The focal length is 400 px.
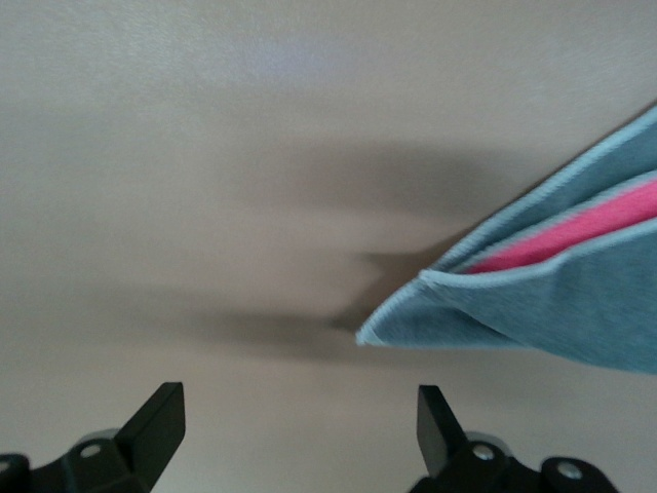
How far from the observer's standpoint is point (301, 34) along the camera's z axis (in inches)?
6.68

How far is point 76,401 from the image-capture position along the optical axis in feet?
0.754

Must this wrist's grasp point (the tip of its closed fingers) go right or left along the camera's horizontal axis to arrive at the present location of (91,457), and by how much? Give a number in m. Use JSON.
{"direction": "left", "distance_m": 0.051}

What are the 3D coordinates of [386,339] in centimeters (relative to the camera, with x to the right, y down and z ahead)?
(2.9, 4.8, 20.7)

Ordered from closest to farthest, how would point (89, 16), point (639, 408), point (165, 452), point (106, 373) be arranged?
point (165, 452), point (89, 16), point (106, 373), point (639, 408)

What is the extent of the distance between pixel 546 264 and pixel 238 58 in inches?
6.63

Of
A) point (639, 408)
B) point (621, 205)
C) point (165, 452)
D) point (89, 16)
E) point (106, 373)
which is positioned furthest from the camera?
point (639, 408)

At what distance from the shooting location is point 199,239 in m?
0.199

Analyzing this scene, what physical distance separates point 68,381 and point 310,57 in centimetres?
22.0

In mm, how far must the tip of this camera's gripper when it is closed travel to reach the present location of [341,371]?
68

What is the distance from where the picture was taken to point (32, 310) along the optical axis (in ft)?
0.687

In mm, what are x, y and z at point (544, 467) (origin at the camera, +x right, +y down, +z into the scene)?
(53, 55, 98)

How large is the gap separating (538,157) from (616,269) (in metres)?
0.065

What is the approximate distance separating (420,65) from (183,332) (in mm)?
180

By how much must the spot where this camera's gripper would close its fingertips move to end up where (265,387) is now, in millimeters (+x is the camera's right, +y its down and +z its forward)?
(-27, 21, 67)

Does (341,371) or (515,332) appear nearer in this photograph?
(515,332)

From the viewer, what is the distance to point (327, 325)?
8.58 inches

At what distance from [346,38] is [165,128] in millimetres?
90

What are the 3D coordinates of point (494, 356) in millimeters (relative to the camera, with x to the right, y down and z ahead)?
(94, 63, 229)

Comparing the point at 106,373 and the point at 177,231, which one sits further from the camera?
the point at 106,373

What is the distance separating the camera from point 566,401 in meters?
0.241

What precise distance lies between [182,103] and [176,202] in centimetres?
4.6

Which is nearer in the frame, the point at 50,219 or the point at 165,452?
the point at 165,452

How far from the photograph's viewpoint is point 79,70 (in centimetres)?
17.2

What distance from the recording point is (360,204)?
0.642 feet

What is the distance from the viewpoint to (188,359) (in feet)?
0.731

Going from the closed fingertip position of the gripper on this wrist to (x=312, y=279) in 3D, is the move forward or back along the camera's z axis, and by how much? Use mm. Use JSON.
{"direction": "forward", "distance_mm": 45}
